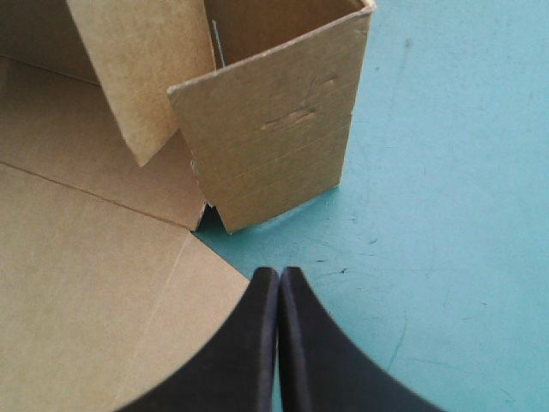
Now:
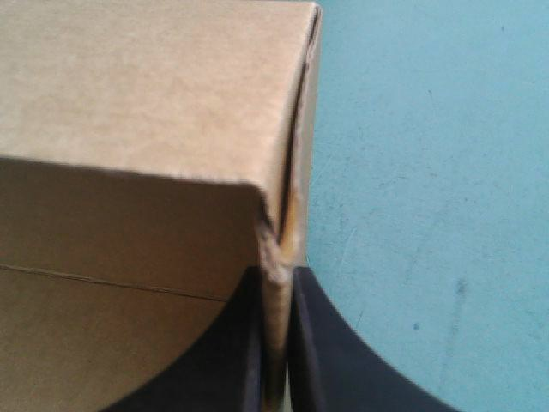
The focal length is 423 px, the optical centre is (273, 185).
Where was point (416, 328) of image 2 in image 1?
[377, 69]
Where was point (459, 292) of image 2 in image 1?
[406, 46]
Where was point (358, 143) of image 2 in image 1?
out of view
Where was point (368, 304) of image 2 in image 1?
hidden
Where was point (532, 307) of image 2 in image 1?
[454, 50]
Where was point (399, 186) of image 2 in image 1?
out of view
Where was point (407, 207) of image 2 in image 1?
out of view
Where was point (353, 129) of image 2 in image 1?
out of view
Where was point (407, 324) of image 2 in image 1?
[371, 68]
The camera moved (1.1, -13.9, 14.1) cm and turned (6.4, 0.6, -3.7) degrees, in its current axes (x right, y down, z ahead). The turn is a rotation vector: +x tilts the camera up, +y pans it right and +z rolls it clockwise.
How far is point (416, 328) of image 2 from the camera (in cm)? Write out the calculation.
Same point in image 1: (377, 69)
Lens distortion: small
Corrected for the turn = (377, 69) rotated by (-6.4, -0.6, 3.7) degrees = (376, 125)
Shift in y = 125 - 328 = -203 px
Pixels from centre = 125 - 185 = -60 px
Depth = (focal length * move down - pixels from centre * move ahead) / shift = (423 * (-13.9) - (-60) * 14.1) / (-203) = (-5879.7 - (-846)) / (-203) = -5033.7 / (-203) = 24.8 cm
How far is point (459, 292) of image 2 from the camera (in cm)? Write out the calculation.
Same point in image 1: (406, 46)
Lens distortion: small
Corrected for the turn = (406, 46) rotated by (-6.4, -0.6, 3.7) degrees = (404, 105)
Shift in y = 105 - 292 = -187 px
Pixels from centre = 105 - 185 = -80 px
Depth = (focal length * move down - pixels from centre * move ahead) / shift = (423 * (-13.9) - (-80) * 14.1) / (-187) = (-5879.7 - (-1128)) / (-187) = -4751.7 / (-187) = 25.4 cm
